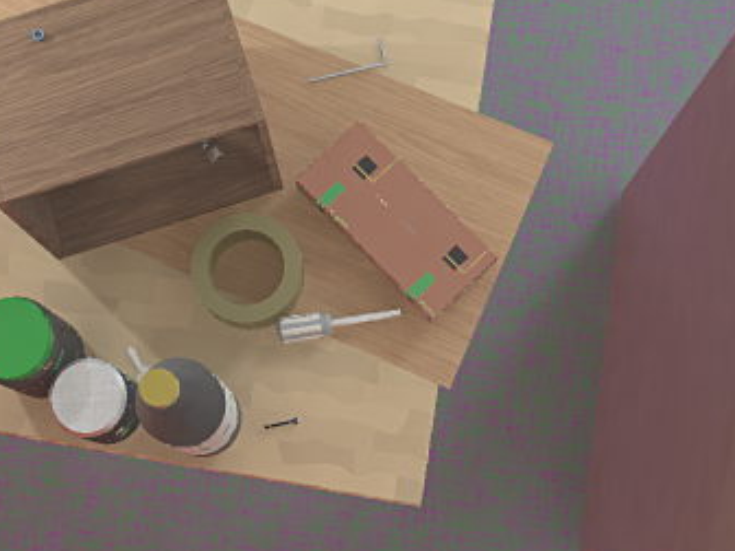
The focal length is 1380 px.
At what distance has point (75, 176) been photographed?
3.841 feet

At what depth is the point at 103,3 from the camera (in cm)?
120.0

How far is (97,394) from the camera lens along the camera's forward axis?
4.180 ft

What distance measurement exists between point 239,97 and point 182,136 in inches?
2.36

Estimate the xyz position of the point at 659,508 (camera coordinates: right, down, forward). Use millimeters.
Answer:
(341, 273, 1672)

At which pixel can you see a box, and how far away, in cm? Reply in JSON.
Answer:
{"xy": [394, 221], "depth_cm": 137.6}

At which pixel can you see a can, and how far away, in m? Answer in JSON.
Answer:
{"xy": [95, 401], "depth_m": 1.273}

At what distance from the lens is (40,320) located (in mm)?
1251

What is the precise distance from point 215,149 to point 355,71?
171mm

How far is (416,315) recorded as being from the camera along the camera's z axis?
139.7 cm

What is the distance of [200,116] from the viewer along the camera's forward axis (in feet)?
3.87

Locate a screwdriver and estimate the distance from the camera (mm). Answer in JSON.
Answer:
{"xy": [322, 324], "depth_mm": 1372}

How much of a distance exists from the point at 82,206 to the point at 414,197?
13.54 inches

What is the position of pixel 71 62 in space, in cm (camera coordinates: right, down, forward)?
(-26.0, -18.7, 119.0)

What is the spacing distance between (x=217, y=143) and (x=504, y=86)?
1.08 metres

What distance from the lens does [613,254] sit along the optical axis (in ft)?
7.72

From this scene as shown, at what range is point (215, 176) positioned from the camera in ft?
4.65
